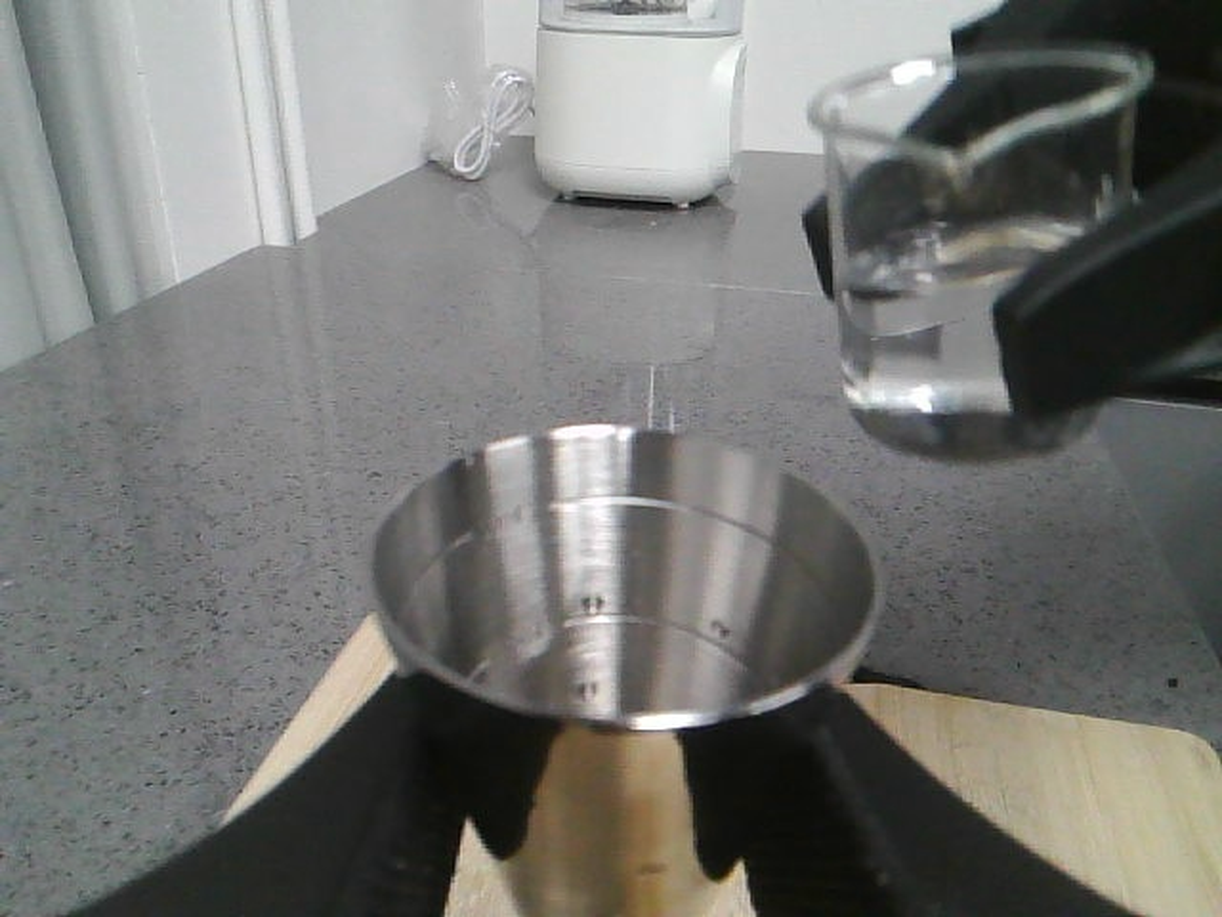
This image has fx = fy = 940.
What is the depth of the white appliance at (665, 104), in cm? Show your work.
True size ≈ 20.7 cm
Endpoints: (533, 104), (737, 104)
Apparent size = 737 - 533 = 204 px
Distance = focal length · true size / apparent size = 940 · 20.7 / 204 = 95.4 cm
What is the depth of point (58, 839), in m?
0.270
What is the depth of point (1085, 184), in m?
0.129
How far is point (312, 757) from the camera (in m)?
0.080
